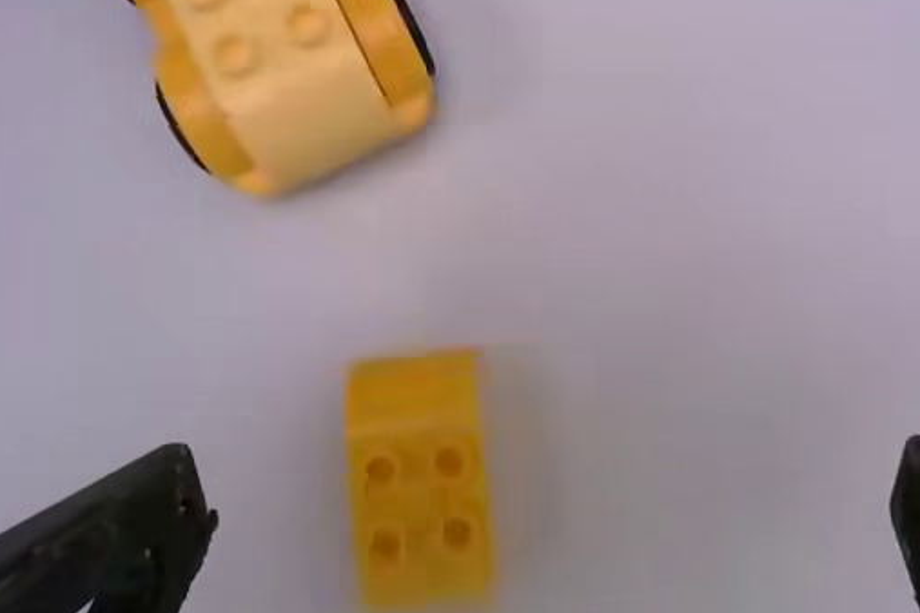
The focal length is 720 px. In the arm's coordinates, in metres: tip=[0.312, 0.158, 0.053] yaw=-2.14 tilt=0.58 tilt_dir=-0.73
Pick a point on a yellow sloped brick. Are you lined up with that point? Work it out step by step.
Yellow sloped brick: at (420, 485)
Going straight down, the gripper lands at: (513, 397)
Gap right in the picture ~ -0.022 m
Gap up in the picture ~ -0.016 m
Picture right, in the arm's axes = (cos(yaw), sin(yaw)) = (cos(-2.14), sin(-2.14)) = (-0.539, -0.842)
Picture up, in the arm's axes = (-sin(yaw), cos(yaw)) = (0.842, -0.539)
Move = gap right * picture right + gap up * picture up = -0.022 * (-0.539, -0.842) + (-0.016) * (0.842, -0.539) = (-0.002, 0.027) m
Goal = tip + move = (0.312, 0.158) + (-0.002, 0.027) = (0.310, 0.185) m
Distance to move = sqrt((-0.002)**2 + 0.027**2) = 0.027 m
Lined up (within 0.02 m)? 0.027 >= 0.02, so no
